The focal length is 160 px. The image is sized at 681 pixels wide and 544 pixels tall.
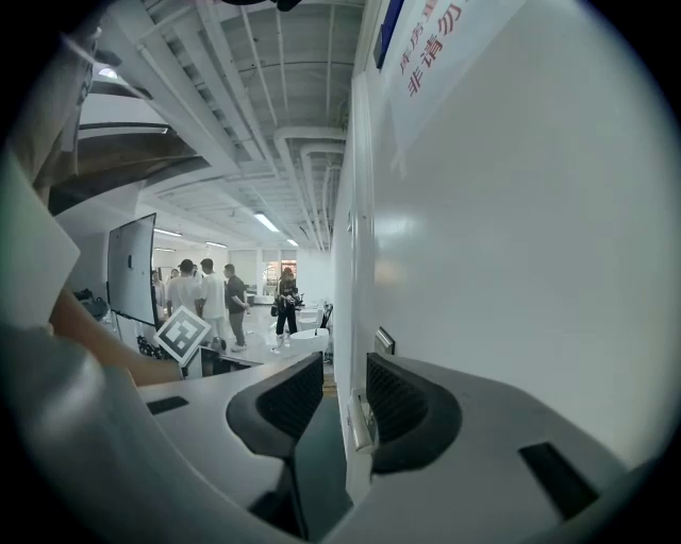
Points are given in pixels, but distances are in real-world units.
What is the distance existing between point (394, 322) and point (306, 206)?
2.373 m

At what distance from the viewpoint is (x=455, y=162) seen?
0.322 ft

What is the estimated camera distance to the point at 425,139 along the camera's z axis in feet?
0.433

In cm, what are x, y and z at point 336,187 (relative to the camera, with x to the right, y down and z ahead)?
(-7.8, -104.2, 180.2)

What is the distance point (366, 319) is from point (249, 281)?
15.545ft

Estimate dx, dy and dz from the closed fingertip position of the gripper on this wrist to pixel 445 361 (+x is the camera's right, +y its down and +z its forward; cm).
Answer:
(9.6, 2.4, 1.0)

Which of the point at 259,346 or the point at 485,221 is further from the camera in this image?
the point at 259,346

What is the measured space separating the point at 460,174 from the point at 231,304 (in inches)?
126.36

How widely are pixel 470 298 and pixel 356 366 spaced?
0.402 meters

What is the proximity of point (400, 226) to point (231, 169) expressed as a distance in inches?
78.47

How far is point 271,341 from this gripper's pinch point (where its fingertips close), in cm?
365.3

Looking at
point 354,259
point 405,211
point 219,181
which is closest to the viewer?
point 405,211

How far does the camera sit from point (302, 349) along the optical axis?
2450 mm

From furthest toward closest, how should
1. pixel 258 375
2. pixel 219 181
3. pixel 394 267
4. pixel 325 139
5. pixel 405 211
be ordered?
pixel 219 181 → pixel 325 139 → pixel 394 267 → pixel 405 211 → pixel 258 375

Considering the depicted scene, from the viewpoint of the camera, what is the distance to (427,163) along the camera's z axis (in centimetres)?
13.8

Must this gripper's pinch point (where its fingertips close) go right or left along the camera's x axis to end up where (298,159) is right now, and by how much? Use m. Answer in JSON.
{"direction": "left", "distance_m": 0.403}

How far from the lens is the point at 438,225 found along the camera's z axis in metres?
0.132

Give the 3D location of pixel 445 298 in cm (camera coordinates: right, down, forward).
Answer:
(8.9, 2.1, 12.6)

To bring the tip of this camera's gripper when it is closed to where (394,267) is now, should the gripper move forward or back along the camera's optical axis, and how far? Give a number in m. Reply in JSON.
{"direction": "forward", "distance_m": 0.136}

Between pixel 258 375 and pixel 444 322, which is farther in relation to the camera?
pixel 444 322

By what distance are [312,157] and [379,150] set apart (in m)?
1.237

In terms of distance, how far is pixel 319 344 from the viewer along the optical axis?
8.249 ft

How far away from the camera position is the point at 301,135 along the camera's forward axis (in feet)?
2.951

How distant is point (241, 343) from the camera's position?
2.665 metres

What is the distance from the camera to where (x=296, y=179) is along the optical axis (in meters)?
1.495

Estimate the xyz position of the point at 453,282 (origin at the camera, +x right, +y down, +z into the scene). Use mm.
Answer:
(89, 7, 115)

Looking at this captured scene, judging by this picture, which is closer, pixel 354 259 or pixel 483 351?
pixel 483 351
